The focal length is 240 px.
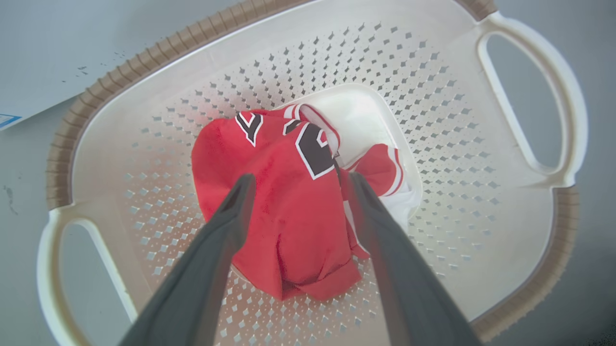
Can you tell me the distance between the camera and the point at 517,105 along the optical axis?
0.28 metres

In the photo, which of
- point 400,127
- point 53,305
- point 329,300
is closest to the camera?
point 53,305

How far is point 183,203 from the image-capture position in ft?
0.69

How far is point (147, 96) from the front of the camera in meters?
0.15

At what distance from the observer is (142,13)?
0.19m

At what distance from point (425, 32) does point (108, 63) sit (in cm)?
30.3

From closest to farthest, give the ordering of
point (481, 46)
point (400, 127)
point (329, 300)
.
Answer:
point (481, 46), point (329, 300), point (400, 127)

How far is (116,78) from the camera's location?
130mm

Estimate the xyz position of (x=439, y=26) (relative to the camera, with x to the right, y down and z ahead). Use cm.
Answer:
(10.0, -10.6, 17.3)

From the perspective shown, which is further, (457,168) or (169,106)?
(457,168)

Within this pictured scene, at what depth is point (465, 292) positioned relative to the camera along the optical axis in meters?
0.17

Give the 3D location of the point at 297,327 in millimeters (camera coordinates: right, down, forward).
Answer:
(-7, 140, 203)

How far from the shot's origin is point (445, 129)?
231 mm

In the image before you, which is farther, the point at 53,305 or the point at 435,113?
the point at 435,113

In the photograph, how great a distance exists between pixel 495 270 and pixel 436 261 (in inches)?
1.82

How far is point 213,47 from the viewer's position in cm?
14.7

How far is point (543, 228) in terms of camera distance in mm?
161

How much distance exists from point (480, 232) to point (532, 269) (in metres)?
0.05

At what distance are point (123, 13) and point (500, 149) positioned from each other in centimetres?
32.3

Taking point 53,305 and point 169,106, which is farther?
point 169,106

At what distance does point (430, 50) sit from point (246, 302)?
273mm

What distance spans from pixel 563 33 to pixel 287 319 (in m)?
0.48

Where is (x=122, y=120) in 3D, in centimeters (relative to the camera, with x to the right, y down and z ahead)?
(-11.8, -3.0, 15.1)
